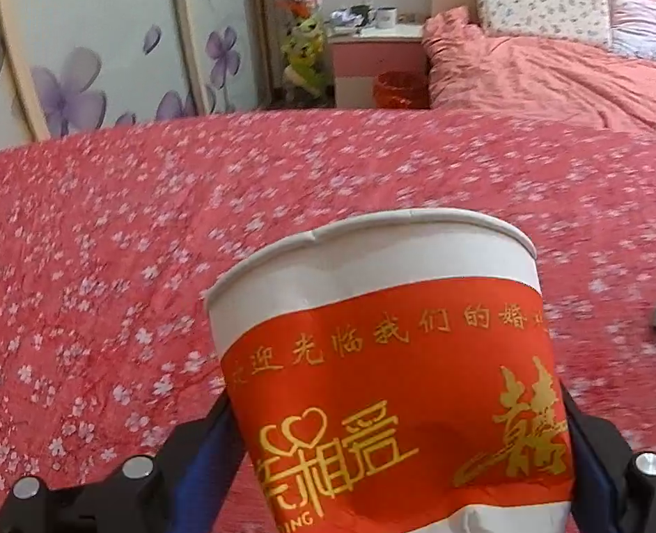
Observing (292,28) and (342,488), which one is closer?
(342,488)

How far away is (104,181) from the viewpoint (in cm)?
37.3

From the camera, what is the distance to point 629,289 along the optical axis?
0.219 m

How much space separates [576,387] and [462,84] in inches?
45.25

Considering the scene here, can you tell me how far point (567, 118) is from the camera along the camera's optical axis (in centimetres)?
92.3

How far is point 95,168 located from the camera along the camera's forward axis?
397 mm

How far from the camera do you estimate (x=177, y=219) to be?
0.309 m

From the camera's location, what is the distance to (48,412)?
0.640 ft

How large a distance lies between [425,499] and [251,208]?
26.3cm

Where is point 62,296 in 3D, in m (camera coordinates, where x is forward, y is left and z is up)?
(0.261, 0.190, -0.020)

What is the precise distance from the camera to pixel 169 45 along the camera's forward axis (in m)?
1.193

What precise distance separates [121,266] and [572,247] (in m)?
0.308

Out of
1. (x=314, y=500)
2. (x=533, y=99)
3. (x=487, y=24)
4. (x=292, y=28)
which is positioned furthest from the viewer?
(x=292, y=28)

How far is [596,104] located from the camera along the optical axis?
3.314 ft

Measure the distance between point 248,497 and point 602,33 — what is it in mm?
2091

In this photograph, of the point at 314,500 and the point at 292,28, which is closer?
the point at 314,500

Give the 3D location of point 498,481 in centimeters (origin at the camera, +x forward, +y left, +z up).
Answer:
(7.1, -3.2, -4.2)
